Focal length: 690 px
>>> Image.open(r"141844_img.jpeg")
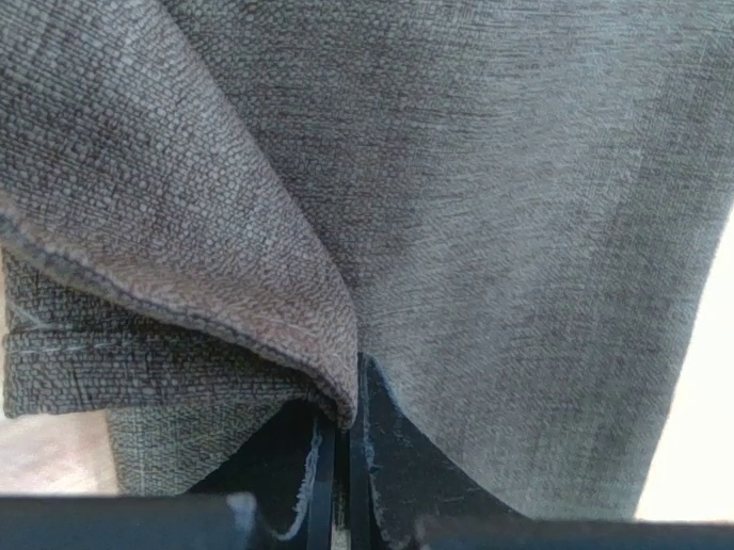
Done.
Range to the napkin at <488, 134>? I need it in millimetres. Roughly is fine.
Around 154 mm.
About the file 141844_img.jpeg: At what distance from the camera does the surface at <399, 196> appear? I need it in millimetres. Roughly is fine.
Around 149 mm.
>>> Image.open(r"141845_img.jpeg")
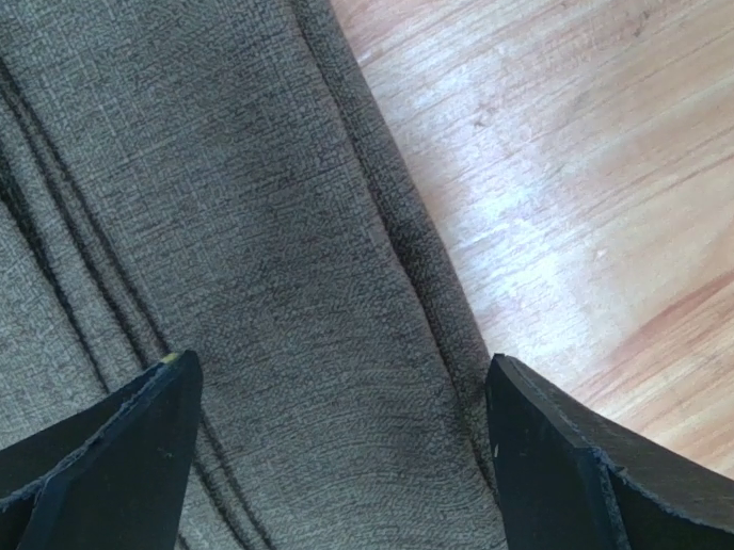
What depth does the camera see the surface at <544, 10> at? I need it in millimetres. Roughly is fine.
Around 146 mm.
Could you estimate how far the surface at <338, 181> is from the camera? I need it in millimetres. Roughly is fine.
Around 147 mm.
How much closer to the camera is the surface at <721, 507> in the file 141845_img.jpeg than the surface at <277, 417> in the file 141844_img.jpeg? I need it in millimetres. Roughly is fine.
29 mm.
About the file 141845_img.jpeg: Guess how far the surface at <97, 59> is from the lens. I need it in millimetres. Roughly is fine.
Around 141 mm.
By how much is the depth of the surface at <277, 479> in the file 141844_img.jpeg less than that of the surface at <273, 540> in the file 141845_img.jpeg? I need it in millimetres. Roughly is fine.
87 mm.
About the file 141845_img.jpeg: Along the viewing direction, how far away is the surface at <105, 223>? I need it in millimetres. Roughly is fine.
Around 150 mm.
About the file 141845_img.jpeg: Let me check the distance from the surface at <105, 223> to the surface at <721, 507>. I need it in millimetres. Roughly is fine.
Around 127 mm.
